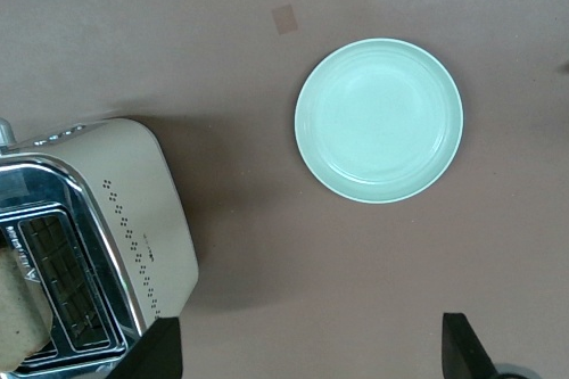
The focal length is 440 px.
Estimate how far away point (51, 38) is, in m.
0.51
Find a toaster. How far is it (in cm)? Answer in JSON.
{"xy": [82, 198], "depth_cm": 37.7}
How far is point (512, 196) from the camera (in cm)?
57.6
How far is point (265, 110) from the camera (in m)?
0.54
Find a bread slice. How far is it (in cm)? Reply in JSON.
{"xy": [14, 320], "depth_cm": 39.7}
